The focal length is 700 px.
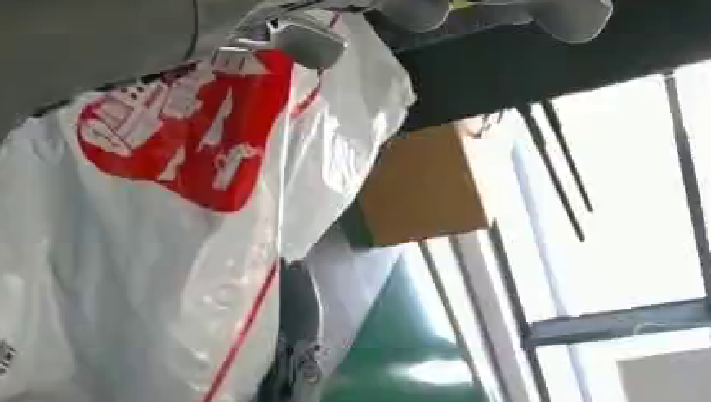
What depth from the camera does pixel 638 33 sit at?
1.328 feet

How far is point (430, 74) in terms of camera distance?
45.6cm

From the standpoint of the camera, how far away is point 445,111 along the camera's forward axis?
465 mm

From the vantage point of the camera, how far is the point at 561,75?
431mm

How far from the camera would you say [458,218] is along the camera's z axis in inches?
25.51

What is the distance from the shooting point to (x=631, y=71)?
0.416 meters

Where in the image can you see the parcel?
(154, 273)
